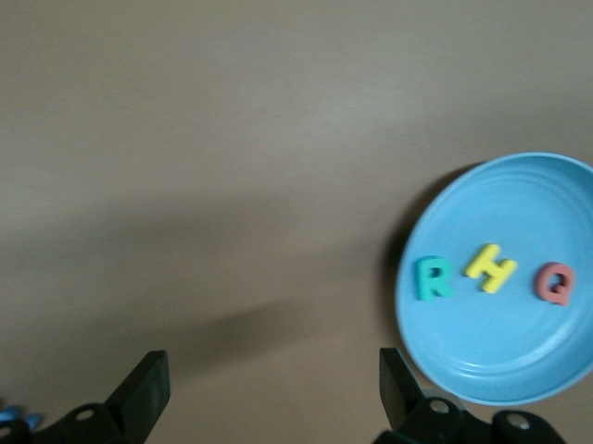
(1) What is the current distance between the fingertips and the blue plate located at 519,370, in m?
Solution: 0.242m, roughly.
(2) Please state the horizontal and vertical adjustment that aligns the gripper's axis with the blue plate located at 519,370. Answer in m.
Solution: Shift 0.195m to the right and 0.077m down.
